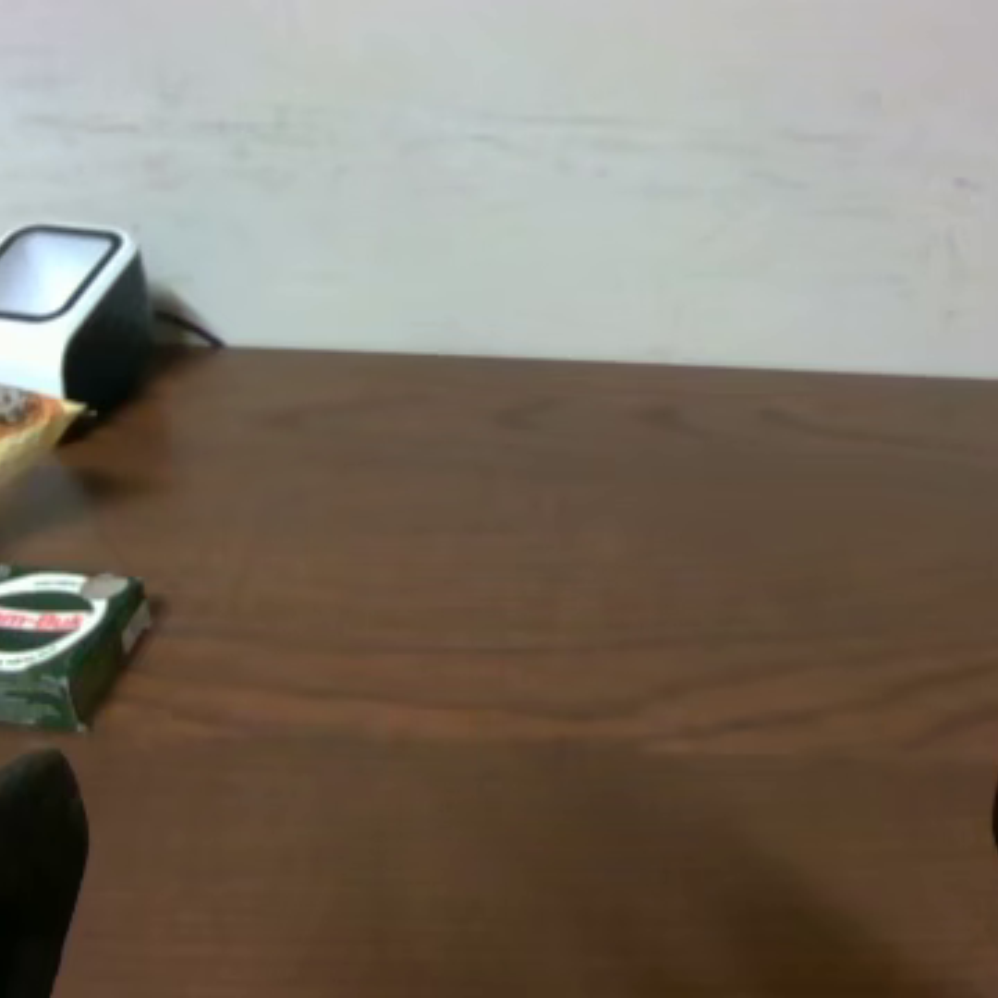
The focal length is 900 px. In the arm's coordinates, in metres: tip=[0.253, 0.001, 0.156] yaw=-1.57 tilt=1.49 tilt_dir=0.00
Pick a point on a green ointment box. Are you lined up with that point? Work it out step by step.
Green ointment box: pixel (23, 652)
Spot straight below the gripper: below the image
Gap right in the image ≈ -0.171 m
Gap up in the image ≈ 0.181 m
Image right, in the arm's axes = (cos(yaw), sin(yaw)) = (cos(-1.57), sin(-1.57)) = (0.001, -1.000)
Image up, in the arm's axes = (-sin(yaw), cos(yaw)) = (1.000, 0.001)
Move = gap right × image right + gap up × image up = -0.171 × (0.001, -1.000) + 0.181 × (1.000, 0.001) = (0.181, 0.171) m
Goal = tip + move = (0.253, 0.001) + (0.181, 0.171) = (0.434, 0.172) m
Length of the move = √(0.181² + 0.171²) = 0.249 m
Lined up (within 0.02 m)? 0.249 ≥ 0.02, so no
